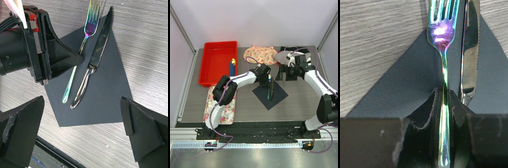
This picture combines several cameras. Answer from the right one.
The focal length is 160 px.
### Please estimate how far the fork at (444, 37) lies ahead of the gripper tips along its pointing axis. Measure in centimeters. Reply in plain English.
Counting only the direction the gripper points, the fork at (444, 37) is ahead of the jaw tips by 1.9 centimeters.

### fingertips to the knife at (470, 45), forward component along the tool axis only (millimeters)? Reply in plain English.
The gripper's remaining advance to be level with the knife at (470, 45) is 29 millimeters.

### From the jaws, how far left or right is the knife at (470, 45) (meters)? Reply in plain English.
The off-center distance of the knife at (470, 45) from the gripper centerline is 0.024 meters right.

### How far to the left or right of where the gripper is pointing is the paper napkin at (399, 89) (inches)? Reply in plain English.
Compared with the fingertips, the paper napkin at (399, 89) sits off to the side by 1.5 inches left.

